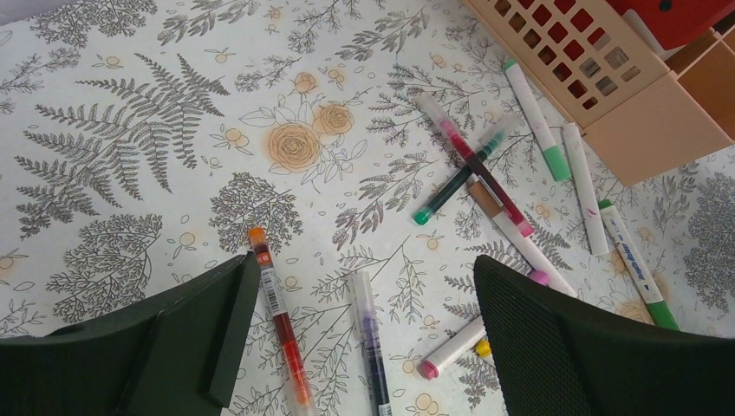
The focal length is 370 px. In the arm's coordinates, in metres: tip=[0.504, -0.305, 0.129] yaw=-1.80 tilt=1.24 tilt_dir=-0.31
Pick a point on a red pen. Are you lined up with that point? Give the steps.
Red pen: pixel (427, 103)
Spot straight below the gripper: (325, 296)
Gap right in the picture ≈ 0.076 m
Gap up in the picture ≈ 0.158 m
Picture right, in the arm's axes = (cos(yaw), sin(yaw)) = (cos(-1.80), sin(-1.80)) = (-0.227, -0.974)
Picture up, in the arm's axes = (-sin(yaw), cos(yaw)) = (0.974, -0.227)
Move = gap right × picture right + gap up × picture up = 0.076 × (-0.227, -0.974) + 0.158 × (0.974, -0.227) = (0.137, -0.110) m
New position = tip + move = (0.504, -0.305) + (0.137, -0.110) = (0.641, -0.415) m
Distance to move = √(0.137² + (-0.110)²) = 0.176 m
Lined up (within 0.02 m)? 0.176 ≥ 0.02, so no
